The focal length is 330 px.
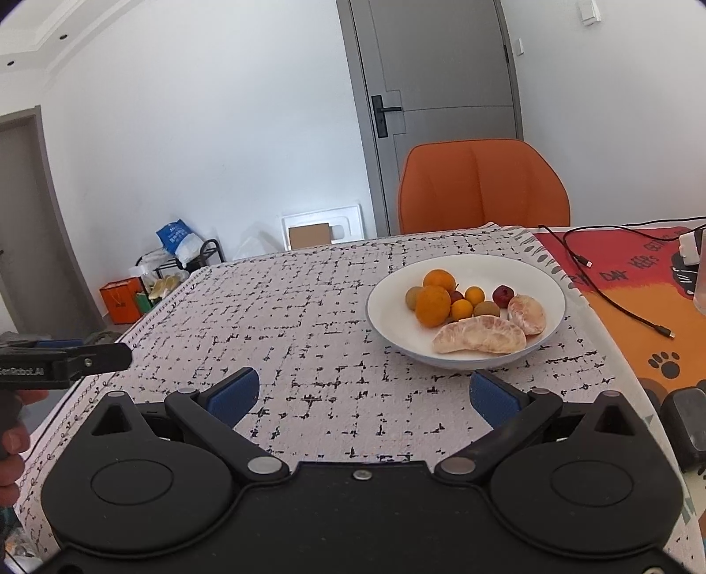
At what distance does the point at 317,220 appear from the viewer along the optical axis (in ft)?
6.061

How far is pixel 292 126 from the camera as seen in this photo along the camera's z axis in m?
1.626

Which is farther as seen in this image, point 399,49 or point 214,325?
point 399,49

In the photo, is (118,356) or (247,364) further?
(247,364)

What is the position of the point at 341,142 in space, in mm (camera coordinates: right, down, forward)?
(-109, -801, 1651)

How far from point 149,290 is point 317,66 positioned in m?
1.814

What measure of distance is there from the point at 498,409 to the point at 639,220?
1.034 meters

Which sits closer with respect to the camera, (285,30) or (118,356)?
(118,356)

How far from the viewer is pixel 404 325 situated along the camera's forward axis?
0.347 meters

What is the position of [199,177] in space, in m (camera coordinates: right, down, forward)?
(-1.011, -0.713, 1.791)

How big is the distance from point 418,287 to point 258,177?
1687 mm

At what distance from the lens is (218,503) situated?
4.3cm

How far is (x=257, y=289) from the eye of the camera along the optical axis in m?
0.513

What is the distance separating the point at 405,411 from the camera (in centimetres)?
25.3

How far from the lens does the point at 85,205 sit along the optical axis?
1.893 m

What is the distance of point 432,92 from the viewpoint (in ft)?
4.826

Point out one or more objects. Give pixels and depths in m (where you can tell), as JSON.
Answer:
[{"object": "white plate", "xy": [388, 326]}, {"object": "worktop", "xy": [287, 318], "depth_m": 0.413}, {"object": "pomelo wedge", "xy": [478, 337], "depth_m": 0.288}, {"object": "fruit", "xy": [467, 309], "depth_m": 0.325}]

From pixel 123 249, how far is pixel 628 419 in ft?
9.109
